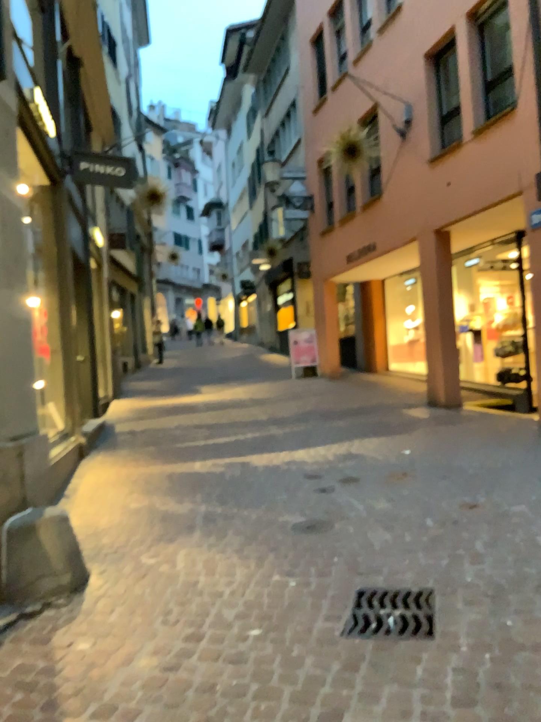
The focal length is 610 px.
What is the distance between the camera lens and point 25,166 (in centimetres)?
388

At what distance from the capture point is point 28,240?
3.63 metres

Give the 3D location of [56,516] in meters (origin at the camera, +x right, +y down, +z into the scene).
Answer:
(-1.13, 0.86, 3.23)

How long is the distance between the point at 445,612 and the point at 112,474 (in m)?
3.01

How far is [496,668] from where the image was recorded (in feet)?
7.23

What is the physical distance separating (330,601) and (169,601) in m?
0.76

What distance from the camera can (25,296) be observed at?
138 inches

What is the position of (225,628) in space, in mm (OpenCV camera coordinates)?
(-189, 1188, 2627)

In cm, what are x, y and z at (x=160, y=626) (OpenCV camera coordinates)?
(-48, 120, 267)

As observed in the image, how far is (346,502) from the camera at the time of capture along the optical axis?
434 cm

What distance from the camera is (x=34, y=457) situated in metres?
3.41

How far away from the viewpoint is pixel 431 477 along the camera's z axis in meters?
4.93

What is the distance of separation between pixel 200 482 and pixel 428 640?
2559mm

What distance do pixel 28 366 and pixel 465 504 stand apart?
293 centimetres

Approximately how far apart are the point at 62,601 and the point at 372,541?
1.74 meters

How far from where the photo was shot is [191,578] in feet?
10.3

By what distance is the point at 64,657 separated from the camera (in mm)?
2467
